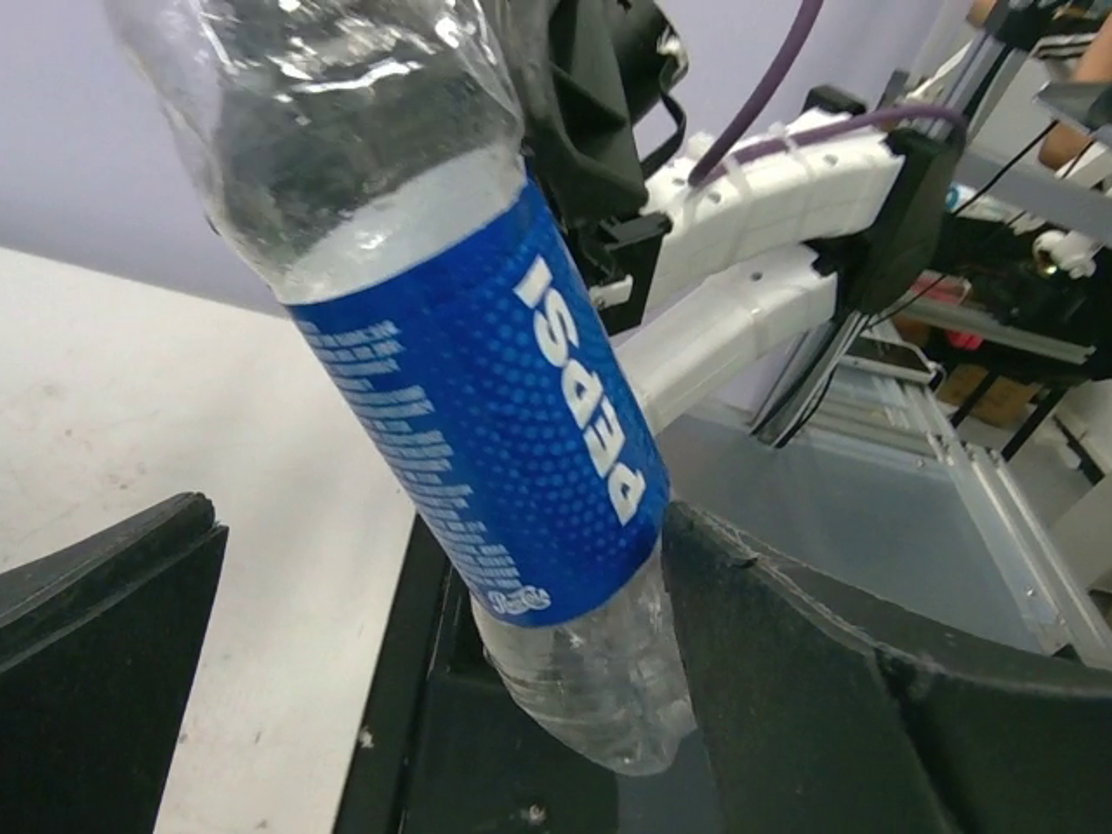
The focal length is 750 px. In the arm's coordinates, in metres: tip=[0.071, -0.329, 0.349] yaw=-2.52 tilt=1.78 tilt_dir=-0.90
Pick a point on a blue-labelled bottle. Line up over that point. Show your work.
Blue-labelled bottle: at (344, 117)
Going straight down, the gripper lands at: (435, 511)
Offset right in the image ≈ -0.027 m
Offset up in the image ≈ 0.001 m
Image right, in the arm's axes = (cos(yaw), sin(yaw)) = (cos(-2.52), sin(-2.52)) = (-0.813, -0.582)
Image up, in the arm's axes = (-sin(yaw), cos(yaw)) = (0.582, -0.813)
Move = offset right × image right + offset up × image up = -0.027 × (-0.813, -0.582) + 0.001 × (0.582, -0.813) = (0.023, 0.015) m
New position = tip + move = (0.071, -0.329) + (0.023, 0.015) = (0.094, -0.314) m
Length of the move = √(0.023² + 0.015²) = 0.027 m
Already lined up (within 0.02 m)? 0.027 ≥ 0.02, so no
